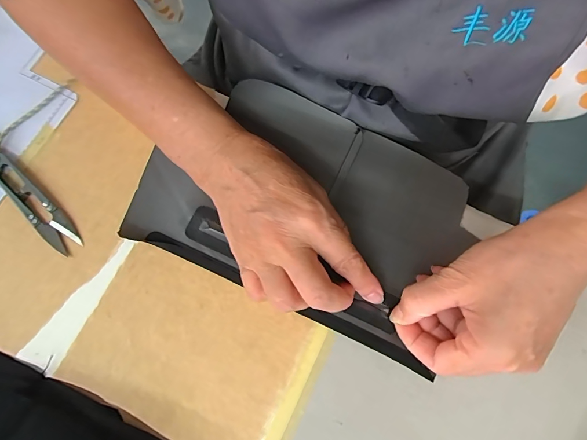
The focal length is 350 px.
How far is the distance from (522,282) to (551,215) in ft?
0.14

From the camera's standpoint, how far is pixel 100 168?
29.1 centimetres

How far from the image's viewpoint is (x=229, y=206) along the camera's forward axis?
247mm

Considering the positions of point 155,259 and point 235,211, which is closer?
point 235,211

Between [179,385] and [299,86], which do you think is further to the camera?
[299,86]

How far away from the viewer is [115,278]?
265 mm

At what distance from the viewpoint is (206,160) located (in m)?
0.25

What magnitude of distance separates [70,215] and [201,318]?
136 mm

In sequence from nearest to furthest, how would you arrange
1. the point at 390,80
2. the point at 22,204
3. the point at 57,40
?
the point at 390,80 < the point at 57,40 < the point at 22,204

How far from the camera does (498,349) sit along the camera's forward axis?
0.637ft

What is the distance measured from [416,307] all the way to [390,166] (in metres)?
0.12

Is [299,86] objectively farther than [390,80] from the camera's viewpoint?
Yes

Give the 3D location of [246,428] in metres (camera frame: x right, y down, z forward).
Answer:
(-0.033, 0.147, 0.243)

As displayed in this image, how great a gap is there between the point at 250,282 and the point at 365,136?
0.16 metres

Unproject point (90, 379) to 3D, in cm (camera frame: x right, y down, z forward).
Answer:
(-14.6, 11.5, 24.7)

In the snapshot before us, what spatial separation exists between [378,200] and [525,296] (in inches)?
4.97

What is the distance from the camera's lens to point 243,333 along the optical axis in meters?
0.26

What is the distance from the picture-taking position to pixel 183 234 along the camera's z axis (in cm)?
27.6

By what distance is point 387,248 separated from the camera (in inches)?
11.00

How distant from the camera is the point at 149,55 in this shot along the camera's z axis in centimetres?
25.0

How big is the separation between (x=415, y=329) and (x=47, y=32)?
33.4 cm

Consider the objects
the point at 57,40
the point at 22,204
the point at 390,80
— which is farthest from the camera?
the point at 22,204

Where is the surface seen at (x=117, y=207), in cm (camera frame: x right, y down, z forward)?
(-14.4, -1.0, 28.0)
